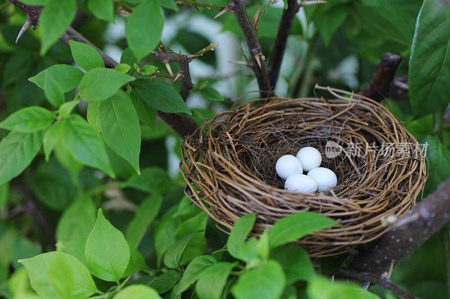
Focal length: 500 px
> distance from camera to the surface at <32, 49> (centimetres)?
33.4 cm.
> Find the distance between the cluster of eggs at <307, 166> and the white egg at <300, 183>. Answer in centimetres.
3.4 cm.
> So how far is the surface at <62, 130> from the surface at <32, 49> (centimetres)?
15.9 cm.
